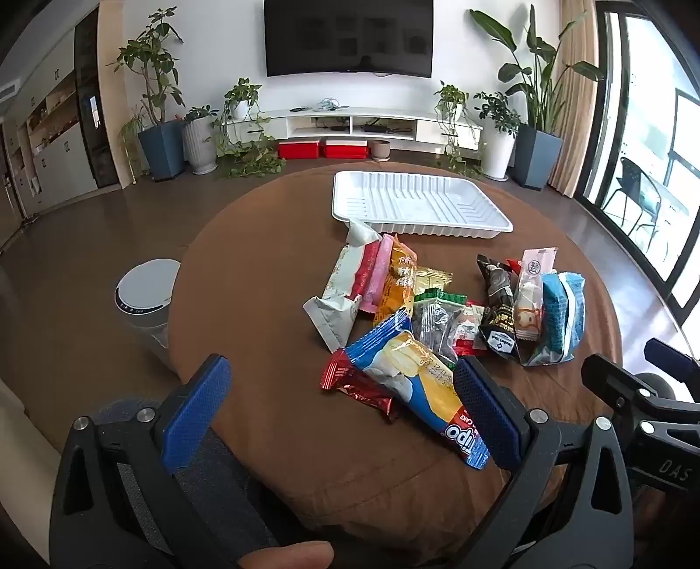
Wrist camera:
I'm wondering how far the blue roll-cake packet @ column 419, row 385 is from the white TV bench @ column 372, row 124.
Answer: The vector from the white TV bench @ column 372, row 124 to the blue roll-cake packet @ column 419, row 385 has a length of 84.3in.
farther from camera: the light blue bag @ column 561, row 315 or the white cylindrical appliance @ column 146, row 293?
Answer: Measured from the camera, the farther of the light blue bag @ column 561, row 315 and the white cylindrical appliance @ column 146, row 293 is the white cylindrical appliance.
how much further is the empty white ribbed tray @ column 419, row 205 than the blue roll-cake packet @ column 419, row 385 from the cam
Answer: Along the optical axis, the empty white ribbed tray @ column 419, row 205 is offset behind the blue roll-cake packet @ column 419, row 385 by 10.8in.
